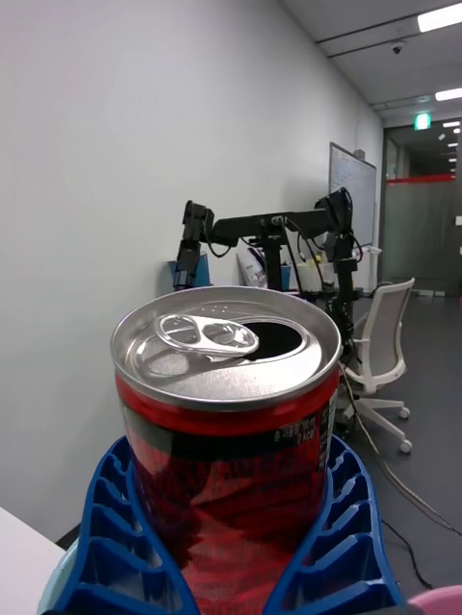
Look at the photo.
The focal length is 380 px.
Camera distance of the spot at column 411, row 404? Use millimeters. Somewhere near 2613 millimeters.
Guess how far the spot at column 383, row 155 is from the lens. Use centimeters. Close to 624.0 centimeters.
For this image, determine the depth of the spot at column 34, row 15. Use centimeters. That's 123.3 centimeters.
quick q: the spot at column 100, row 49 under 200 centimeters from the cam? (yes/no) Yes.
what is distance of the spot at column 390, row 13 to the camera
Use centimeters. Somewhere near 306.6 centimeters.
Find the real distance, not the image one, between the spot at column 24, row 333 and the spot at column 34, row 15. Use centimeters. approx 106.0 centimeters
